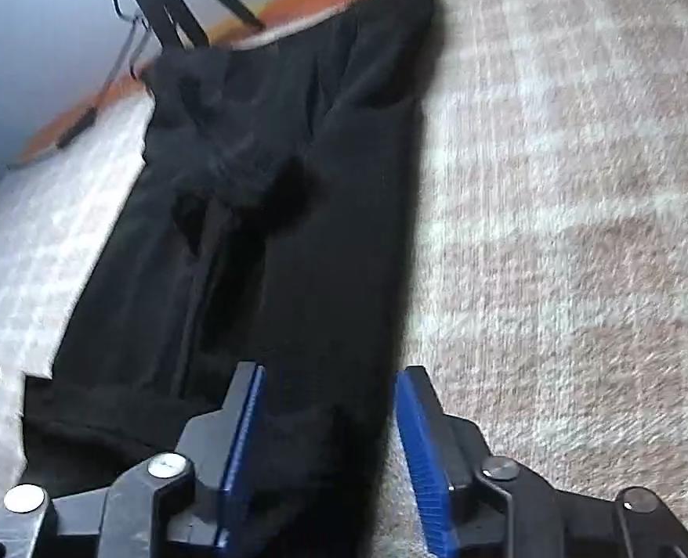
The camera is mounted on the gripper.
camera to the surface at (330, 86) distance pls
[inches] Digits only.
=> 9.4
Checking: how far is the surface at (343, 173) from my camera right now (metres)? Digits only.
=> 0.203
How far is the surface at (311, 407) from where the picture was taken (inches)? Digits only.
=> 6.2
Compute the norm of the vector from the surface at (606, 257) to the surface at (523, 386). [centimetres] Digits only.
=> 5.4
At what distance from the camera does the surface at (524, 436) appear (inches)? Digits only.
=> 5.4
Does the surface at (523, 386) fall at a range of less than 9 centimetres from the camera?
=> No
